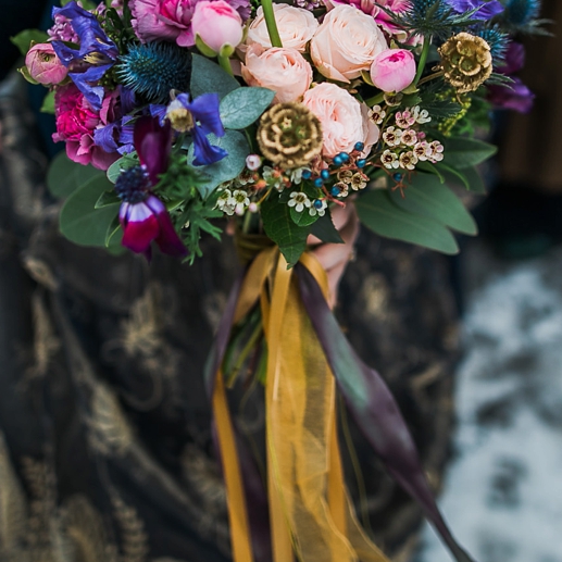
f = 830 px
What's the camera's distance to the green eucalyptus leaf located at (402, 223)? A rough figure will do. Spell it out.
Sixty-two centimetres.
